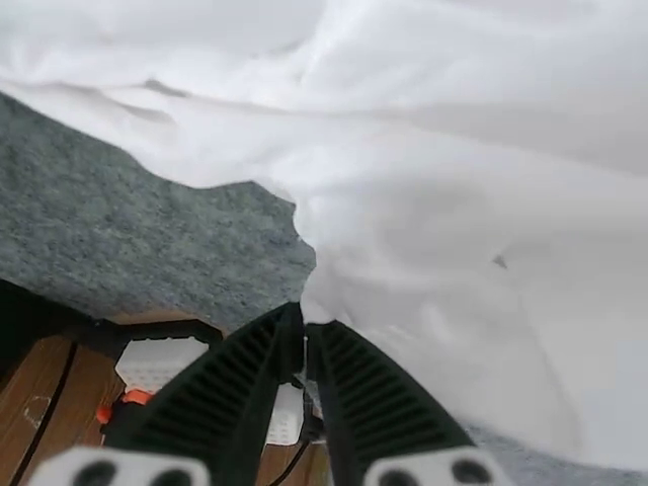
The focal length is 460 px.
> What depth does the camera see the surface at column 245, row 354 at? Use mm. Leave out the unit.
106
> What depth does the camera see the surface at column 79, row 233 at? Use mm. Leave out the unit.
179
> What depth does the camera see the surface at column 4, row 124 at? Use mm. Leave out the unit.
140
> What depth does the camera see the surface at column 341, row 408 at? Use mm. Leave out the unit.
92
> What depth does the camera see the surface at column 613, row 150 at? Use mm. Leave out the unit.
99
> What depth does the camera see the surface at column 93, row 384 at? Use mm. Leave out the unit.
283
